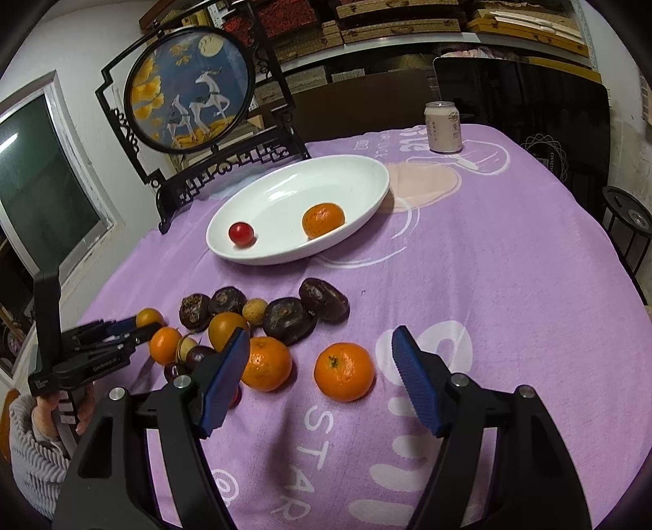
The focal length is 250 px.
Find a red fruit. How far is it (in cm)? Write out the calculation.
Pixel: (241, 232)
Opposite edges: (232, 224), (251, 243)
Span in pixels = sqrt((251 - 232)**2 + (243 - 224)**2) = 27 px
Actual span ~ 3.4 cm
Distance = focal length * actual span / span in pixels = 250 * 3.4 / 27 = 31.5 cm
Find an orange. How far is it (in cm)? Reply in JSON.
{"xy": [345, 372], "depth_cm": 13.6}
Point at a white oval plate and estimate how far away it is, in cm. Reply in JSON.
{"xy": [275, 203], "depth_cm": 38.7}
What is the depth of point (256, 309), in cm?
20.7
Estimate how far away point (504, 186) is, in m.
0.252
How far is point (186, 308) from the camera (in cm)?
22.8
